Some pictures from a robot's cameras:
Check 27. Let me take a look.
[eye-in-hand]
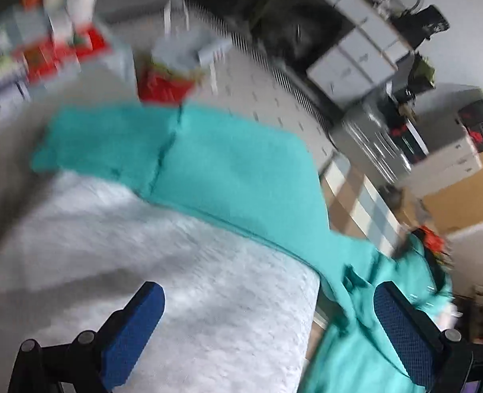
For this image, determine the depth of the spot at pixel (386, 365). roughly 312 mm
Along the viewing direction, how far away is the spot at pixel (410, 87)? roughly 1173 mm
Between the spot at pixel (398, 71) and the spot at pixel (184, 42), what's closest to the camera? the spot at pixel (184, 42)
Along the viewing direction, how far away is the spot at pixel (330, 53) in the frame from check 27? roughly 1138 mm
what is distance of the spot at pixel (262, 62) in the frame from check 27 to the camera roughly 1282 mm
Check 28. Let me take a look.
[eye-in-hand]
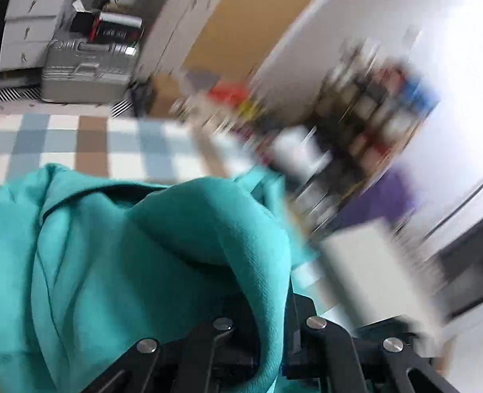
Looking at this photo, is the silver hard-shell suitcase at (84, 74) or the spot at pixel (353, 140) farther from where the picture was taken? the spot at pixel (353, 140)
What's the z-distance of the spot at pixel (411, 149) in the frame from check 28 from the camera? roughly 1198 mm
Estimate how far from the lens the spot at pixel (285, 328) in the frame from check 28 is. roughly 73 mm
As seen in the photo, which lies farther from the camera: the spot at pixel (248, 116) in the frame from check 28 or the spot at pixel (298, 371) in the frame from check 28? the spot at pixel (248, 116) in the frame from check 28
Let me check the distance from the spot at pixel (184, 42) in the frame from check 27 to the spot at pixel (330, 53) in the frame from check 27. roughly 918 mm
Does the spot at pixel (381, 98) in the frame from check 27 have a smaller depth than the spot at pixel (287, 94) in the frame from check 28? yes
